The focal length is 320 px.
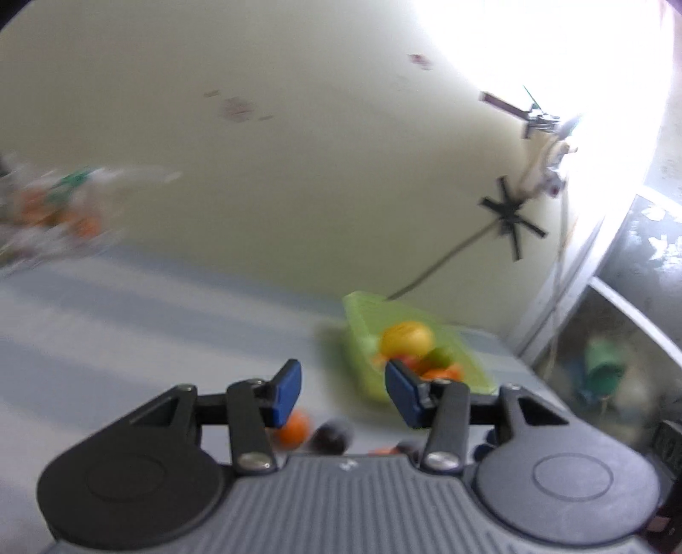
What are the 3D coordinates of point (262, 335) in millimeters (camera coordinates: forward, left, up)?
(340, 94, -46)

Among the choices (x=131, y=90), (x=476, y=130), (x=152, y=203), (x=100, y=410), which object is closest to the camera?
(x=100, y=410)

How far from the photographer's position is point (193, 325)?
298 mm

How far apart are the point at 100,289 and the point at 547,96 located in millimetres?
753

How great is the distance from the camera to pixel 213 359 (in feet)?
0.888

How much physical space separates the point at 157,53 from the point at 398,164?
36.9cm

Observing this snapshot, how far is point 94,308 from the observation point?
0.778ft

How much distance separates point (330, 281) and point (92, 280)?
0.347 metres

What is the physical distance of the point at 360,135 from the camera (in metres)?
0.391

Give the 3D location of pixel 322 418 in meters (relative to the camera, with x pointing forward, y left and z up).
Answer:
(0.268, 0.022, -0.111)

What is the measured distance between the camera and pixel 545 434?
6.0 centimetres

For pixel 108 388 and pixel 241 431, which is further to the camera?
pixel 108 388

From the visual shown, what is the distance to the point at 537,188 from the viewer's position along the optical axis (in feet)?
1.556

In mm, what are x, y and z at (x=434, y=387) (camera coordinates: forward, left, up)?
(111, -32, -35)

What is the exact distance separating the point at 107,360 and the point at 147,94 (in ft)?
1.017

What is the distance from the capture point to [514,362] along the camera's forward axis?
0.595 metres

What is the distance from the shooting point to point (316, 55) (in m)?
0.315

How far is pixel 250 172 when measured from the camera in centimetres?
37.5

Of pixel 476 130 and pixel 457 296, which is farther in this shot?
pixel 457 296

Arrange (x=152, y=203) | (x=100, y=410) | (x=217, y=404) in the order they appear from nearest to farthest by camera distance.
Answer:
(x=217, y=404), (x=100, y=410), (x=152, y=203)

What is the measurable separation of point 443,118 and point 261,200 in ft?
0.955

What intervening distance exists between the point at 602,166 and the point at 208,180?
33.61 inches
